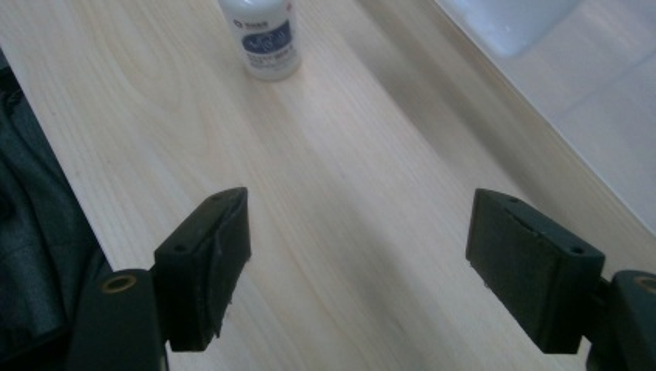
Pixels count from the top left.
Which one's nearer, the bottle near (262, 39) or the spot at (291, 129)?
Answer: The bottle near (262, 39), I think.
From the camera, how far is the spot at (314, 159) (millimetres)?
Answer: It's 163 millimetres away.
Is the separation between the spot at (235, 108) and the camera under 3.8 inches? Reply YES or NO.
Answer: NO
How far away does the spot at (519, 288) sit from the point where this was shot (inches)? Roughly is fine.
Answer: The camera is 3 inches from the spot at (519, 288).
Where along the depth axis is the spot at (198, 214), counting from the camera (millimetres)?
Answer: It's 83 millimetres away.
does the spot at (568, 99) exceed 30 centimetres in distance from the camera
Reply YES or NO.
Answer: NO
